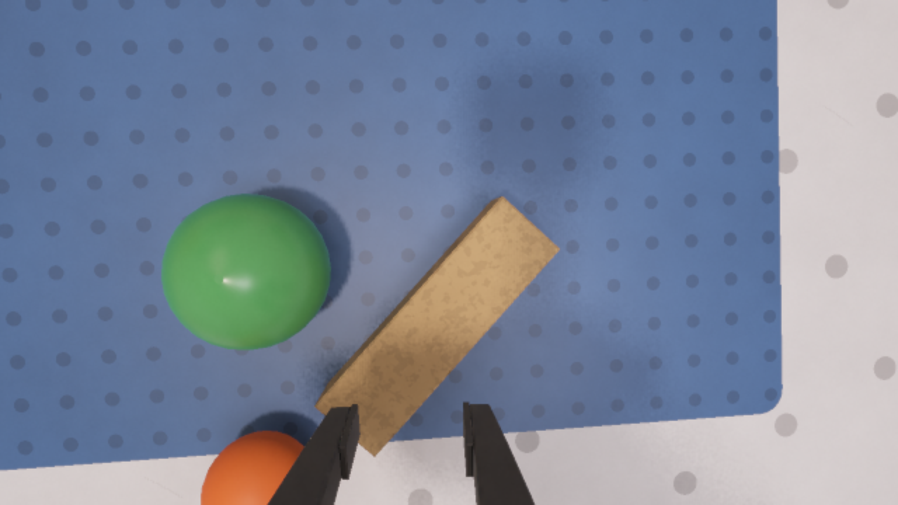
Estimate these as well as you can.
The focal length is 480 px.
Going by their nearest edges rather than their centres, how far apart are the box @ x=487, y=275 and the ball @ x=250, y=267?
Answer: 2.2 centimetres
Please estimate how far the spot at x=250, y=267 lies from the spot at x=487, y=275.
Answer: 8.3 centimetres
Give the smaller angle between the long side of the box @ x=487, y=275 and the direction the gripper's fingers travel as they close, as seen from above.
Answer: 47°
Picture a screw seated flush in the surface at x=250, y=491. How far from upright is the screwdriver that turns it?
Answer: 25°
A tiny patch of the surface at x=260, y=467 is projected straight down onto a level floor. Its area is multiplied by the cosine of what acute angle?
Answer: 49°
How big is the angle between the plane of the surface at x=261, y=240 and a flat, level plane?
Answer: 36°
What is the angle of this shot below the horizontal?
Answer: 86°
